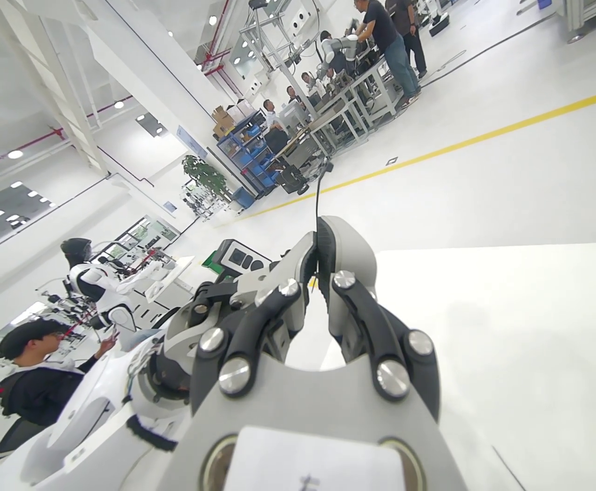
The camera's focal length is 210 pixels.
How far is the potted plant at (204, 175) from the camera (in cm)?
478.4
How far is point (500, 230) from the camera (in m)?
1.126
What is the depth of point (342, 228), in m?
0.114
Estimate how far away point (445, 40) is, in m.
4.249
